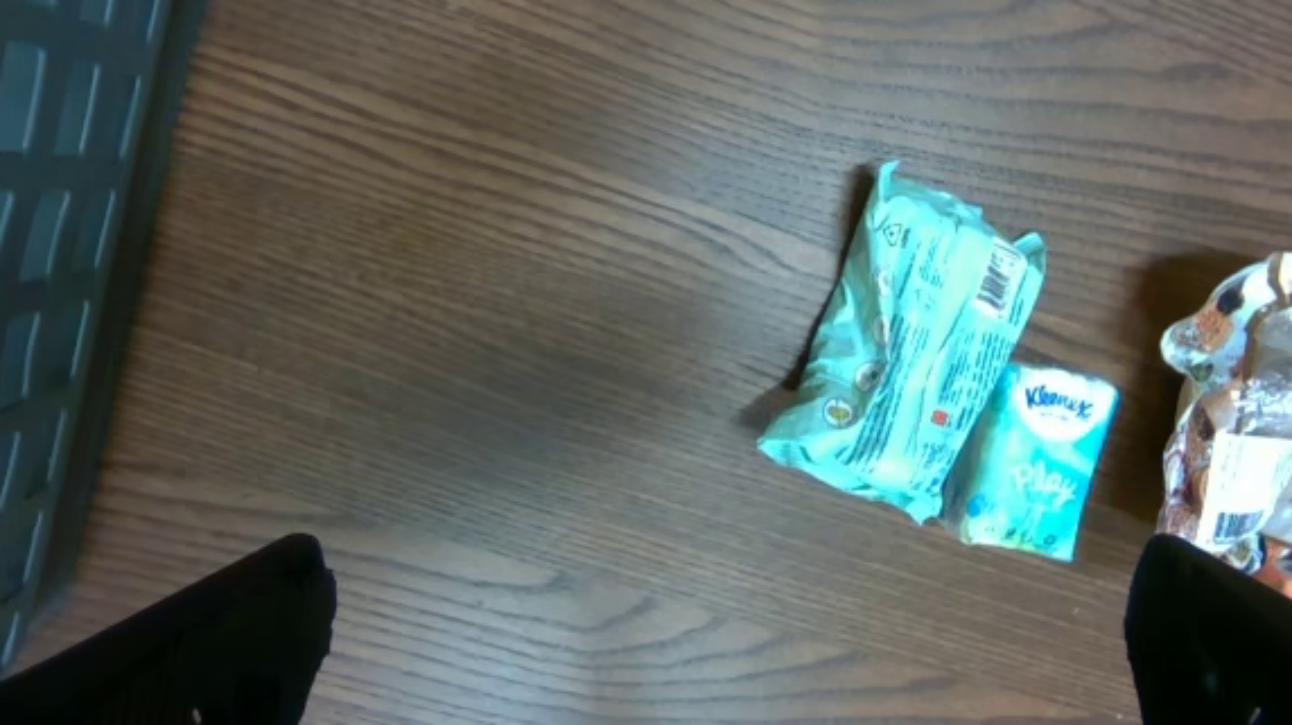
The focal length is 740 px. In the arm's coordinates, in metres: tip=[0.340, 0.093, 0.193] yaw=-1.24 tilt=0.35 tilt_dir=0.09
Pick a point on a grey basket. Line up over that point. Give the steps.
Grey basket: pixel (82, 23)
Going straight down, the gripper lands at: (647, 345)
Error right in the picture ≈ -0.151 m
Error up in the picture ≈ 0.097 m
Picture right, in the arm's axes = (cos(yaw), sin(yaw)) = (cos(-1.24), sin(-1.24)) = (0.325, -0.946)
Picture up, in the arm's axes = (-sin(yaw), cos(yaw)) = (0.946, 0.325)
Move = error right · picture right + error up · picture up = -0.151 · (0.325, -0.946) + 0.097 · (0.946, 0.325) = (0.043, 0.174) m
Target = tip + move = (0.340, 0.093) + (0.043, 0.174) = (0.383, 0.267) m
Distance to move = √(0.043² + 0.174²) = 0.179 m
Lined up to begin with (within 0.02 m)? 0.179 ≥ 0.02, so no
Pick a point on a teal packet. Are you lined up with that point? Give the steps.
Teal packet: pixel (929, 306)
Going straight down, the gripper lands at: (647, 345)
Error right in the picture ≈ 0.104 m
Error up in the picture ≈ 0.018 m
Picture right, in the arm's axes = (cos(yaw), sin(yaw)) = (cos(-1.24), sin(-1.24)) = (0.325, -0.946)
Picture up, in the arm's axes = (-sin(yaw), cos(yaw)) = (0.946, 0.325)
Move = error right · picture right + error up · picture up = 0.104 · (0.325, -0.946) + 0.018 · (0.946, 0.325) = (0.051, -0.093) m
Target = tip + move = (0.340, 0.093) + (0.051, -0.093) = (0.391, 0.000) m
Distance to move = √(0.051² + (-0.093)²) = 0.106 m
Lined up (within 0.02 m)? 0.106 ≥ 0.02, so no
